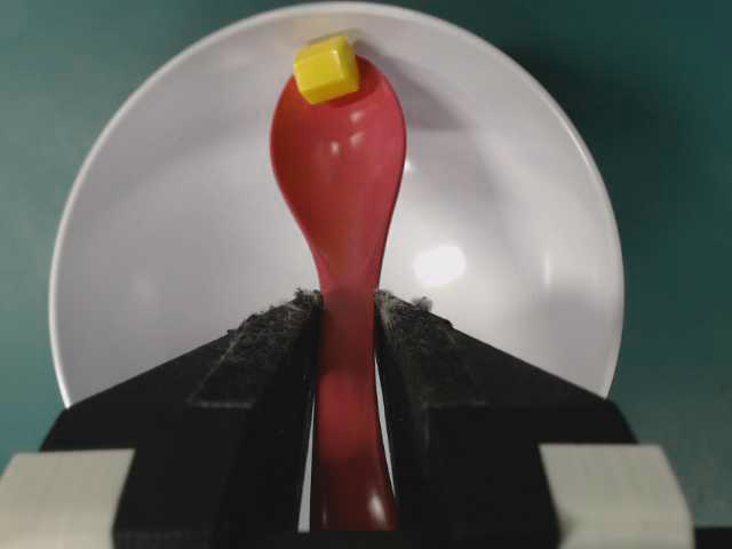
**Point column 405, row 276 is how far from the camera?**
Point column 405, row 276 sits about 24.3 centimeters away.

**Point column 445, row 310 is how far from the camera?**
Point column 445, row 310 sits about 24.0 centimeters away.

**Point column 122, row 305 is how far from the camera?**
Point column 122, row 305 sits about 21.8 centimeters away.

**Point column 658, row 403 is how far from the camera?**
Point column 658, row 403 sits about 24.4 centimeters away.

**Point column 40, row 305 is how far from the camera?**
Point column 40, row 305 sits about 28.9 centimeters away.

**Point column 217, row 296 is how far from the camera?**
Point column 217, row 296 sits about 24.0 centimeters away.

